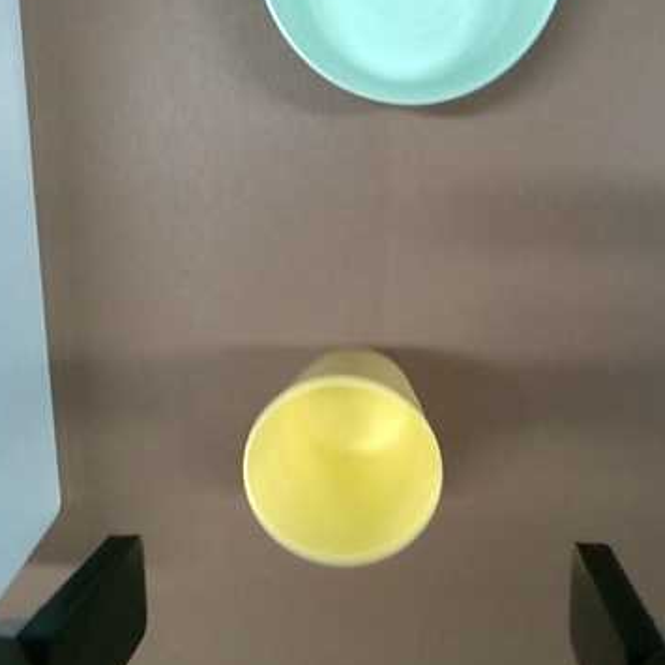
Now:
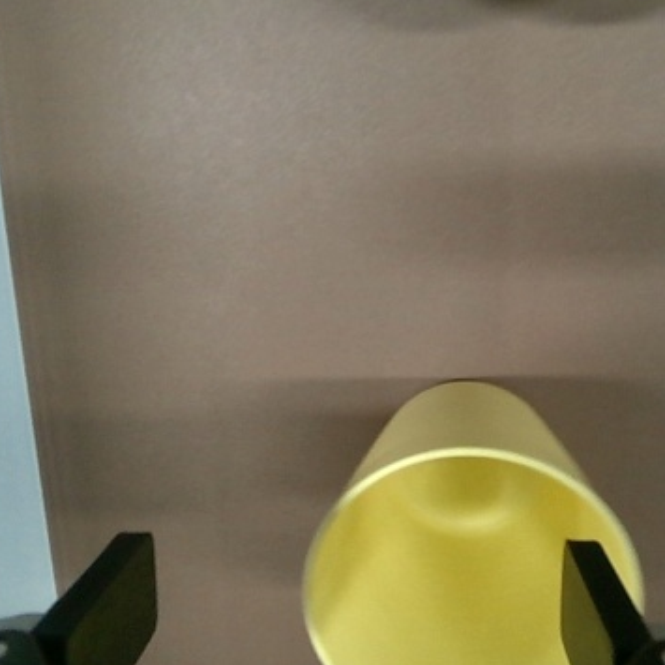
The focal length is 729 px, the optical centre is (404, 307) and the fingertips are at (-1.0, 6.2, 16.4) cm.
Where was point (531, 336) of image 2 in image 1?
[400, 319]
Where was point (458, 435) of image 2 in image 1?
[342, 371]
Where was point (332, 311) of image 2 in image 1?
[265, 299]
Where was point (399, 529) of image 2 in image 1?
[304, 442]
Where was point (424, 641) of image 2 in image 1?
[317, 506]
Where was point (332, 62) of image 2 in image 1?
[271, 132]
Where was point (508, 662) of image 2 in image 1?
[371, 519]
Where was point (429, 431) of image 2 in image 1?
[324, 371]
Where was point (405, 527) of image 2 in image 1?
[308, 442]
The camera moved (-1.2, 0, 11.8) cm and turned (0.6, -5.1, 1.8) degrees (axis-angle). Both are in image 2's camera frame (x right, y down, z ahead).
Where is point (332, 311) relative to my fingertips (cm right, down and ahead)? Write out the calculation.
Match in image 1: (265, 299)
Lens distortion: small
Corrected for the turn = (265, 299) rotated by (-0.6, 5.1, -1.8) degrees = (331, 310)
Shift in x = 331 - 332 = -1 px, too small to triangulate
Depth by eye ≈ 23.7 cm
Right of the camera = (x - centre x) * depth / focal length = (332 - 404) * 23.7 / 729 = -2.3 cm
Down from the camera = (y - centre y) * depth / focal length = (311 - 307) * 23.7 / 729 = 0.1 cm
Offset = (right, down, depth) - fingertips = (-2.3, 0.1, 23.7) - (-1.0, 6.2, 16.4) = (-1.3, -6.1, 7.3) cm
Would the fingertips close on that exact spot? no
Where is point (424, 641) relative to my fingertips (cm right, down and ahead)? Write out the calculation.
Match in image 1: (317, 506)
Lens distortion: small
Corrected for the turn = (317, 506) rotated by (-0.6, 5.1, -1.8) degrees = (389, 515)
Shift in y = 515 - 641 = -126 px
Pixels from centre = 515 - 307 = 208 px
Depth = (focal length * move down - pixels from centre * move ahead) / shift = (729 * 0 - 208 * 11.8) / (-126) = (0 - 2454.4) / (-126) = -2454.4 / (-126) = 19.5 cm
Right of the camera = (x - centre x) * depth / focal length = (424 - 404) * 19.5 / 729 = 0.5 cm
Down from the camera = (y - centre y) * depth / focal length = (641 - 307) * 19.5 / 729 = 8.9 cm
Offset = (right, down, depth) - fingertips = (0.5, 8.9, 19.5) - (-1.0, 6.2, 16.4) = (1.5, 2.7, 3.1) cm
Would the fingertips close on that exact spot? no
